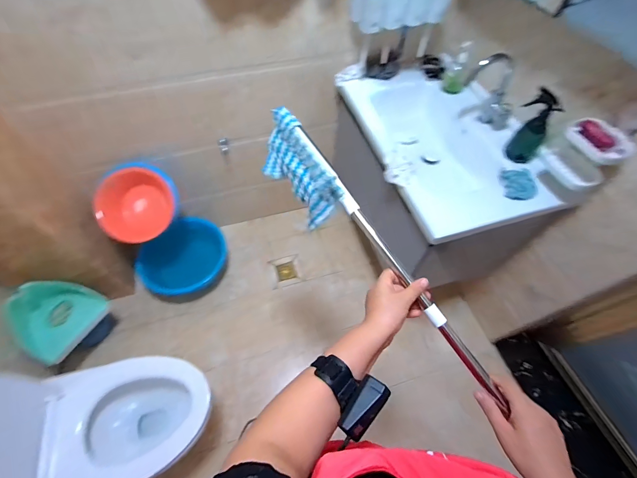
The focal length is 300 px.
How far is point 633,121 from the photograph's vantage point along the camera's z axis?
658 millimetres

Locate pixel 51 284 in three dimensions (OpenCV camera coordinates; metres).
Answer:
(-0.963, 0.166, 1.060)

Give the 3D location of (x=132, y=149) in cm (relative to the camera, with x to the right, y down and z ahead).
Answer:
(-71.1, -34.0, 112.5)

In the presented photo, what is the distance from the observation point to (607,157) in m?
0.667

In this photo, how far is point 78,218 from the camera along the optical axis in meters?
1.043

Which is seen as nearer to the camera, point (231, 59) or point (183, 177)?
point (231, 59)

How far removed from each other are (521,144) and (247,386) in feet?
4.132

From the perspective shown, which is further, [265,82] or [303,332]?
[303,332]

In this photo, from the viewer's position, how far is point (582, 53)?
727 mm

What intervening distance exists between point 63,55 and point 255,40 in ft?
1.819

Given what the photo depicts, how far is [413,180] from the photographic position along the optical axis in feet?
3.573

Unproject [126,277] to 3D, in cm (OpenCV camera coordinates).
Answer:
(-85.0, 17.2, 130.2)

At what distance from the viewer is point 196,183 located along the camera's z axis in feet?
4.374

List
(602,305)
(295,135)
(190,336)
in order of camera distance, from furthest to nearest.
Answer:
(190,336), (602,305), (295,135)

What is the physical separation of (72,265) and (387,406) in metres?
1.292

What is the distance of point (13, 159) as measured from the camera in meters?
0.845

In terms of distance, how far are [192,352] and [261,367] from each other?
0.945 ft

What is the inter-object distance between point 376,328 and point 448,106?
87.9 centimetres

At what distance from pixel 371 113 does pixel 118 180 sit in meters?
0.966

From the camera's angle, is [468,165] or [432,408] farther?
[432,408]

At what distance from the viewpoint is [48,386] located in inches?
31.10

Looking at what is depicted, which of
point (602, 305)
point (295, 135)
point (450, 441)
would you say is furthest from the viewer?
point (450, 441)

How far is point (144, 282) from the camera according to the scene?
1271 mm
